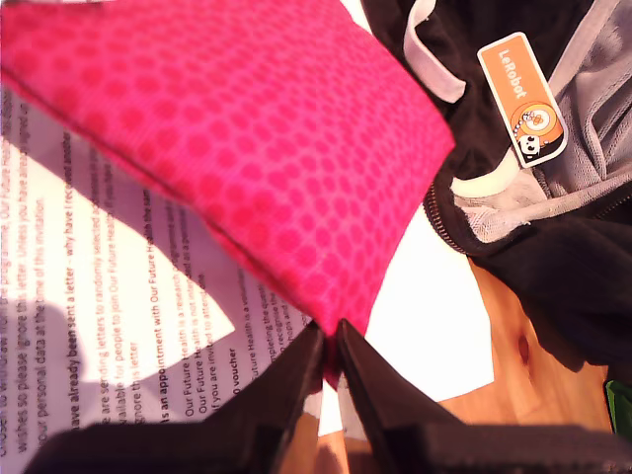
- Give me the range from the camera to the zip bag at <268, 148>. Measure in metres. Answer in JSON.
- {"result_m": 0.127}
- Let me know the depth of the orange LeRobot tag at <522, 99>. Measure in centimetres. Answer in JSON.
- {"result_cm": 33.0}
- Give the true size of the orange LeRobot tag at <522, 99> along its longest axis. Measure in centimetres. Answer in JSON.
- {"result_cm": 9.9}
